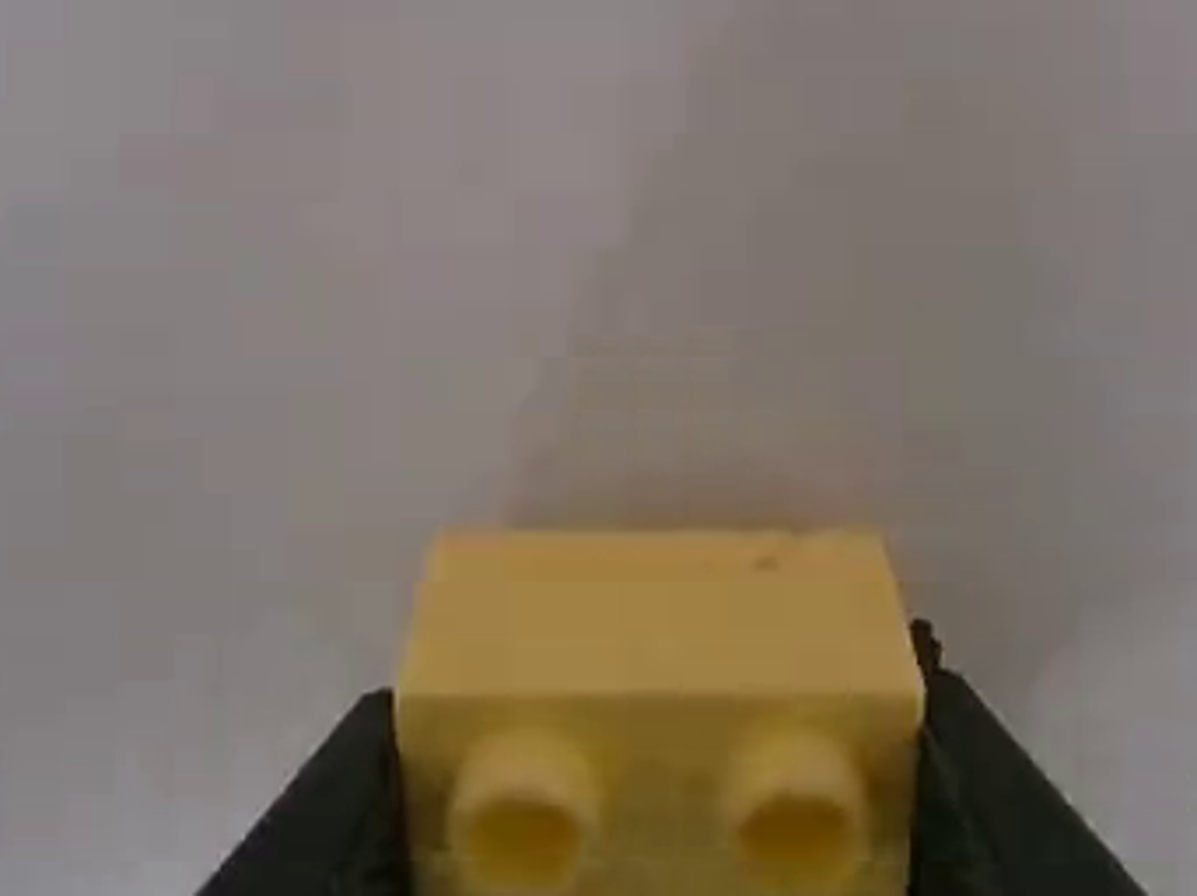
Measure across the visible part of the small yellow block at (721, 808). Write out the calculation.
True size ≈ 3.0 cm
Endpoints: (411, 808), (908, 808)
Apparent size = 908 - 411 = 497 px
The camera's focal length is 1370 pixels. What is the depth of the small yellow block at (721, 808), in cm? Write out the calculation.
Depth = focal length × true size / apparent size = 1370 × 3.0 / 497 = 8.3 cm
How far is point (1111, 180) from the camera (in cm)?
9.5
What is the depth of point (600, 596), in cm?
9.0
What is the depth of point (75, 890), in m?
0.12
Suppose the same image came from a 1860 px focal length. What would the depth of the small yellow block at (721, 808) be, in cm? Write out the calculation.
Depth = focal length × true size / apparent size = 1860 × 3.0 / 497 = 11.2 cm
